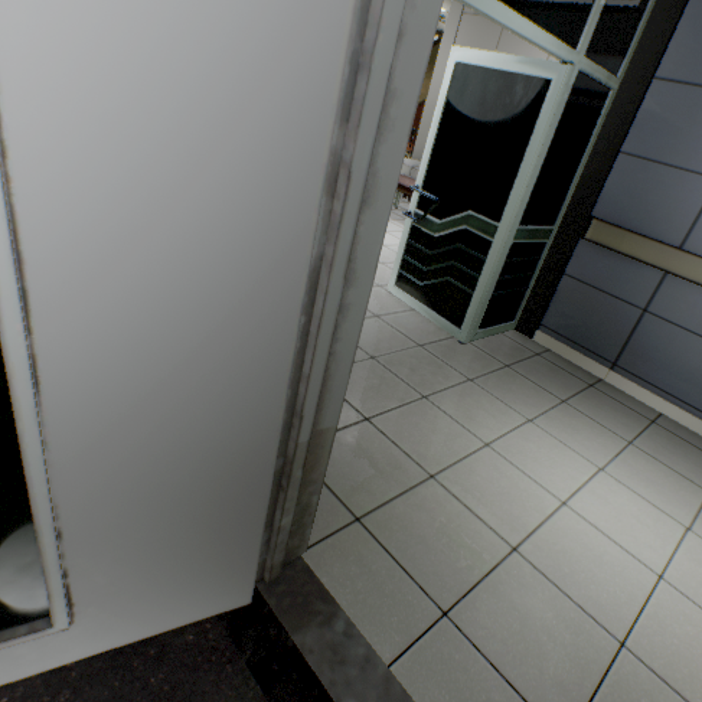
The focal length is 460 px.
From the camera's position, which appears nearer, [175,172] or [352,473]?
[175,172]

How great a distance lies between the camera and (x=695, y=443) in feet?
10.1

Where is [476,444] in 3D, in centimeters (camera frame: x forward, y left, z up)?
(257, -72, -54)

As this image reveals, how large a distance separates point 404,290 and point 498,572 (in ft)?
9.07

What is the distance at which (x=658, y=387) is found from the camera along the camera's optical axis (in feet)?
11.1

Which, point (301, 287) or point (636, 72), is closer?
point (301, 287)

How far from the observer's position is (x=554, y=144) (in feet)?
10.3

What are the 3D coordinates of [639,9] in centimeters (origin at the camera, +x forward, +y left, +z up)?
(298, -193, 228)

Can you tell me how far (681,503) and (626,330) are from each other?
4.88 feet

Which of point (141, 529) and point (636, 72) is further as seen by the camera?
point (636, 72)

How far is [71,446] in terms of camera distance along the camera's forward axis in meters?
0.98

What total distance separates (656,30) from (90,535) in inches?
165

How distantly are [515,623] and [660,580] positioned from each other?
2.77 feet

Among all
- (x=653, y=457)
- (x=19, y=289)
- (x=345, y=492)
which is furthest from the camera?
(x=653, y=457)

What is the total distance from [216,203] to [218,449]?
1.92 feet

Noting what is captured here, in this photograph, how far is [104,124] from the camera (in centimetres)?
72

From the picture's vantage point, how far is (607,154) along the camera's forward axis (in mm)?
3377

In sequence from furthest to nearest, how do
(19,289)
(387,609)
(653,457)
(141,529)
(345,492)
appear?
(653,457), (345,492), (387,609), (141,529), (19,289)

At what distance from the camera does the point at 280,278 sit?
3.18 ft

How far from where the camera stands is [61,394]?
0.91 meters

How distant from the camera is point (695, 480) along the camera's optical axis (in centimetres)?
269

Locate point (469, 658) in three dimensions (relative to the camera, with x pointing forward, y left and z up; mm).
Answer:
(1525, -406, -1049)

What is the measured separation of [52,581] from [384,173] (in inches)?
48.2
